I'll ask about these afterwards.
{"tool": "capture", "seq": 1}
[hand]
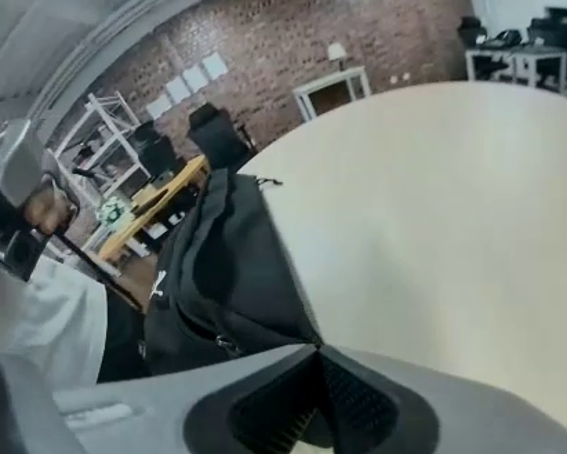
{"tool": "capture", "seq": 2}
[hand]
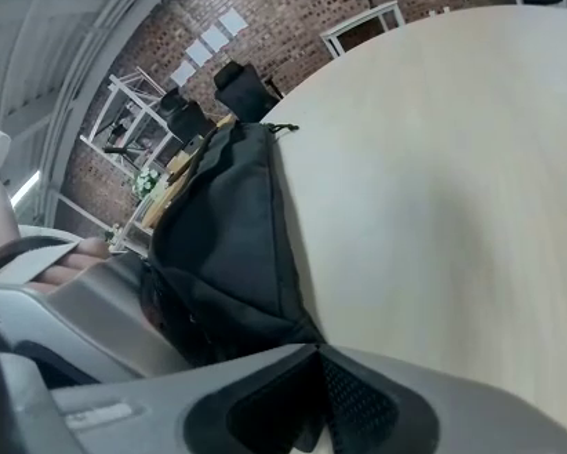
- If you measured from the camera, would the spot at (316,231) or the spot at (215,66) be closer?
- the spot at (316,231)
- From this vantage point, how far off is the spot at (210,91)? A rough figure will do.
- approximately 9 feet
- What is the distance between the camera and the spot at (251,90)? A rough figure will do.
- approximately 7 feet
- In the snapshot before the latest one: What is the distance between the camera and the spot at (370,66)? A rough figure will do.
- approximately 8 feet
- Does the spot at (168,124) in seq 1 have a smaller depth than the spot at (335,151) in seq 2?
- no
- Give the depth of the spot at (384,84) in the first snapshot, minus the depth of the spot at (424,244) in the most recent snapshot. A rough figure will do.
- 8 feet
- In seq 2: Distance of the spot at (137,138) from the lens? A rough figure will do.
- approximately 8 feet
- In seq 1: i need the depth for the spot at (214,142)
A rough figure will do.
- approximately 8 feet
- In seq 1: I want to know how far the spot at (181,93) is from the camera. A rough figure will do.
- approximately 8 feet
